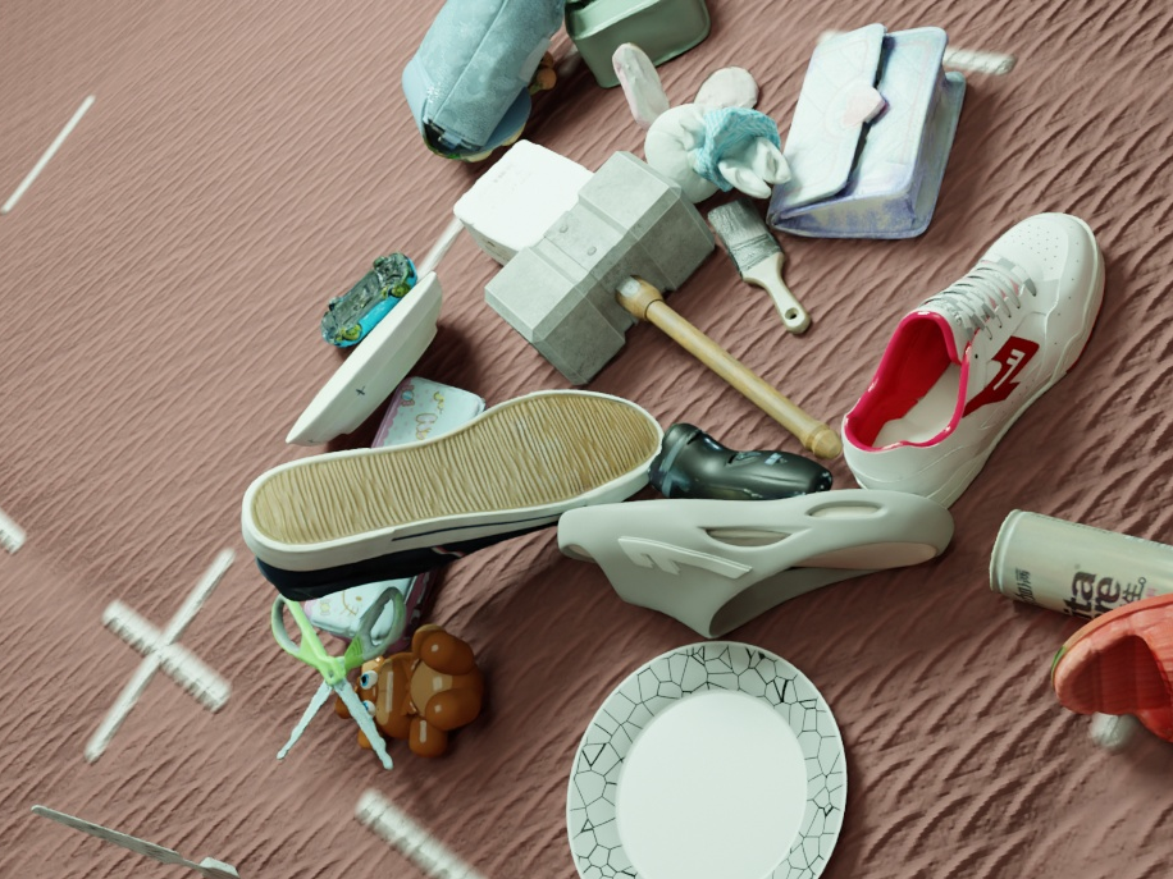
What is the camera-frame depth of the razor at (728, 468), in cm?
79.6
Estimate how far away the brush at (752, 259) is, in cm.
90.9
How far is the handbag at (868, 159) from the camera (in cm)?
89.4
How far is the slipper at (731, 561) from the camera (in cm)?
75.2
